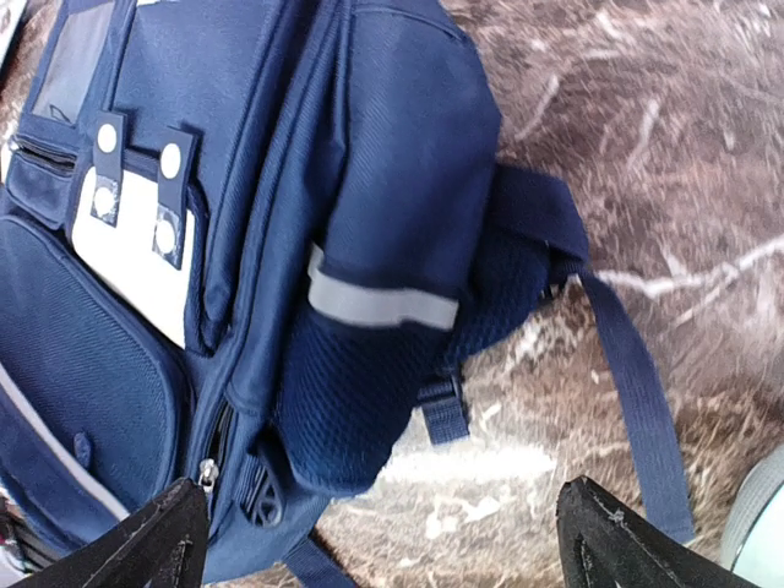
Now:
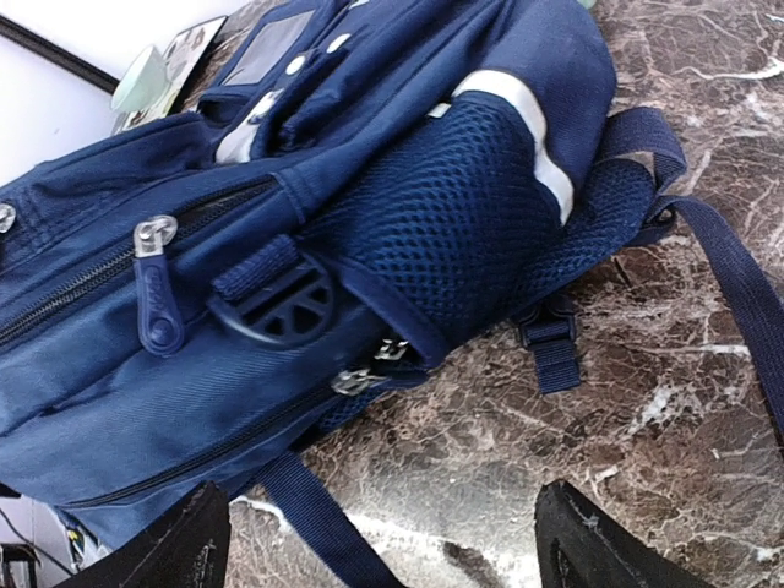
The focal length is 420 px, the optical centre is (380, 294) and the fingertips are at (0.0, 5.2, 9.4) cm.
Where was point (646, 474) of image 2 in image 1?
[530, 405]
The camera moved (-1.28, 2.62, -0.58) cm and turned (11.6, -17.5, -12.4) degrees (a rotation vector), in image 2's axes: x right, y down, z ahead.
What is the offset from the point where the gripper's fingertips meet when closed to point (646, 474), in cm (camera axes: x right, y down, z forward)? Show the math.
Match in image 1: (530, 405)
Lens distortion: too large to triangulate
Depth by eye: about 14.9 cm
Right of the camera: about 11.8 cm
Down from the camera: about 8.0 cm
Offset = (right, down, depth) - fingertips = (11.8, 8.0, 14.9) - (0.0, 5.2, 9.4) = (11.8, 2.8, 5.5) cm
Is that point where the fingertips would close? no
